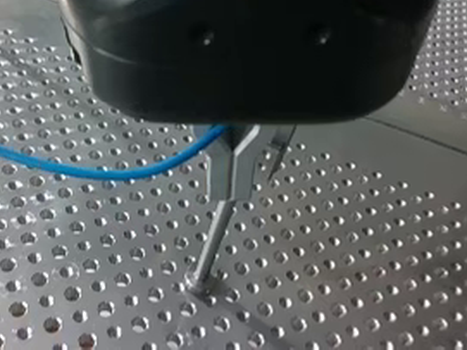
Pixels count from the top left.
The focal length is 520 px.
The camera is 262 mm above the table.
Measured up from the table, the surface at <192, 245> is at 0 mm.
